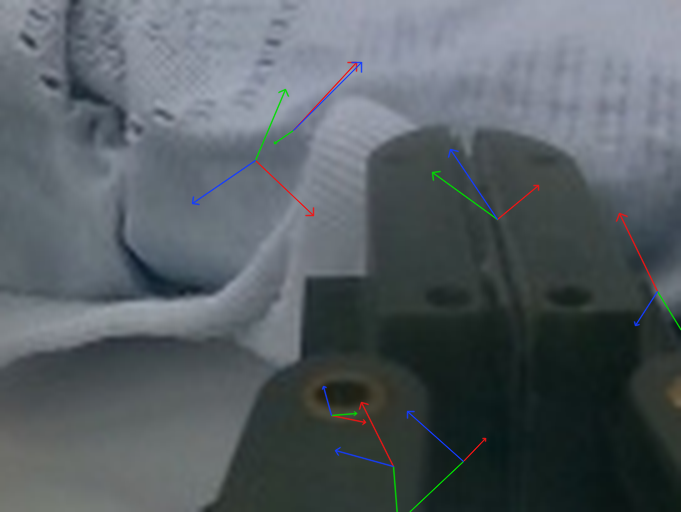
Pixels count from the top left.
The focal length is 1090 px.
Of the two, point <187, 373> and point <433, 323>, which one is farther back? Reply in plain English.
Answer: The more distant is point <187, 373>.
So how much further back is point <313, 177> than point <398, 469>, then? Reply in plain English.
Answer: by 73 mm
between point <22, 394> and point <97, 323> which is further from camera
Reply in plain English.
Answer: My answer is point <22, 394>.
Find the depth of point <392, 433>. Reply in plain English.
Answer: Estimated at 67 mm.
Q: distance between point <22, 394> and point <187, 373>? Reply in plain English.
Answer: Approximately 35 mm.
